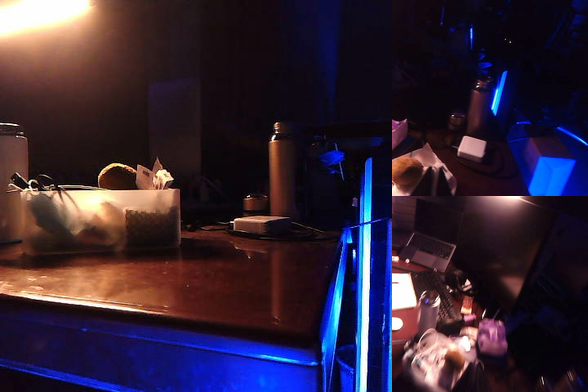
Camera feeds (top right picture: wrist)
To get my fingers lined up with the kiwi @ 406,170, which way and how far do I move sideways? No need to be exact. 0.10 meters left, roughly.
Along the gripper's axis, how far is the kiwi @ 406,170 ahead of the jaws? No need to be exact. Roughly 0.27 meters ahead of the tips.
